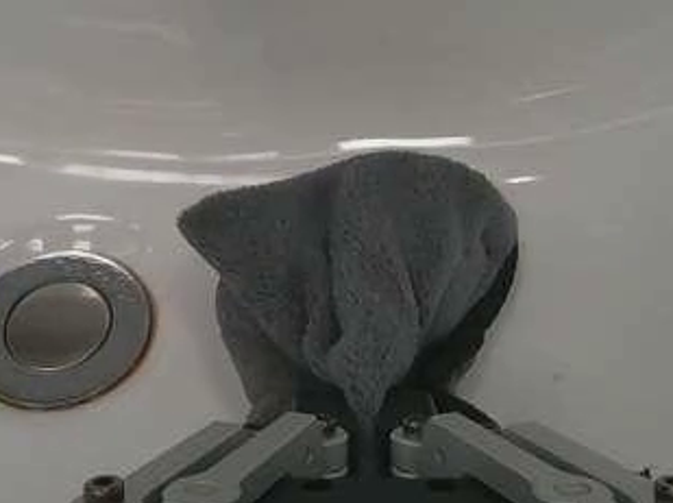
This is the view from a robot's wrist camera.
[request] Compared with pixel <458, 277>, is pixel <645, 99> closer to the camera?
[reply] no
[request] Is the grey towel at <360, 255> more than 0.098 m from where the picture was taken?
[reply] yes
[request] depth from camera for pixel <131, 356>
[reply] 0.258 m
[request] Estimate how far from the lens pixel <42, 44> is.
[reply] 0.272 m
